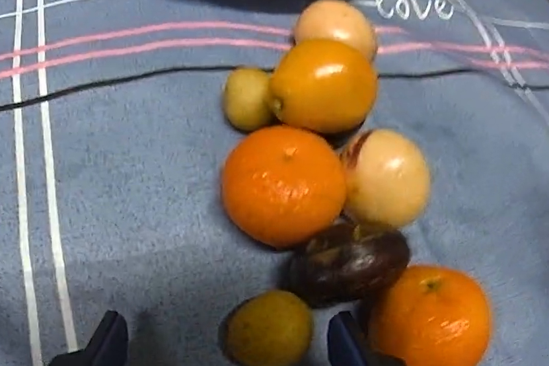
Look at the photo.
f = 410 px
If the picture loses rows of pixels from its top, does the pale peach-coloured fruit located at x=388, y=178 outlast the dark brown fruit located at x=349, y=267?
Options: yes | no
no
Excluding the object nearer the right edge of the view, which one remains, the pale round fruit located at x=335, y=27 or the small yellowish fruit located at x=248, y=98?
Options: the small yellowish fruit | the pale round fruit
the small yellowish fruit
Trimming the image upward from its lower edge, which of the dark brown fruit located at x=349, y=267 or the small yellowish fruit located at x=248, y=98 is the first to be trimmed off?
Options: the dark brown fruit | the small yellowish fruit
the dark brown fruit
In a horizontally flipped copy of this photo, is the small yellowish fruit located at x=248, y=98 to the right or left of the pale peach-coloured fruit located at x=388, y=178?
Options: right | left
right
